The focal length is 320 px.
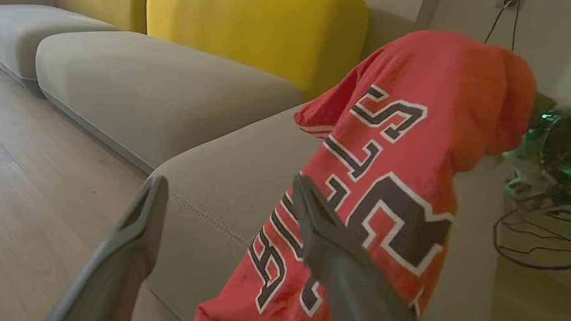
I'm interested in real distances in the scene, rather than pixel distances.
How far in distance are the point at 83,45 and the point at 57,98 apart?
268 mm

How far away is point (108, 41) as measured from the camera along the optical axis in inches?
48.06

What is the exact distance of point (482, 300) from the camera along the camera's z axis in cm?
44.4

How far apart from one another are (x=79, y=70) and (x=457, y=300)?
4.098ft

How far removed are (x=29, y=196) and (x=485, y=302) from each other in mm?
1112

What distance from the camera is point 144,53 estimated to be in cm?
109.1

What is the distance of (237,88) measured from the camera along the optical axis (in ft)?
3.104

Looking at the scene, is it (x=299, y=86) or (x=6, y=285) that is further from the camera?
(x=299, y=86)

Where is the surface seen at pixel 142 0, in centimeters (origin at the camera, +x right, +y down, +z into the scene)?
(-78.1, -88.5, 161.5)

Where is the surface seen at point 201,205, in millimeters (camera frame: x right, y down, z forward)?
(-131, 70, 487)

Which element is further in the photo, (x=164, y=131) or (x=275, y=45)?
(x=275, y=45)

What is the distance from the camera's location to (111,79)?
37.64 inches

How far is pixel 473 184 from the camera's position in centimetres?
66.0

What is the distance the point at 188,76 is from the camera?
0.945 m

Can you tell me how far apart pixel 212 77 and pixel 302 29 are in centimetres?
38.6

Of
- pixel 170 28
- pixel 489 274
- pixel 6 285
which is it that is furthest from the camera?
pixel 170 28

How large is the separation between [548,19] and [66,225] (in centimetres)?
168.3

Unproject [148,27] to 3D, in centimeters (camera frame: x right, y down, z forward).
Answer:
(-73.5, -72.3, 160.4)

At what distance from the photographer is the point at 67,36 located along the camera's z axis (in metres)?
1.238

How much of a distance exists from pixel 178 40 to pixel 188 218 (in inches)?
50.03

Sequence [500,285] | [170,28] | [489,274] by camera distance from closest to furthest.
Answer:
[489,274]
[500,285]
[170,28]

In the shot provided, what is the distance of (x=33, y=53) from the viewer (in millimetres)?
1322
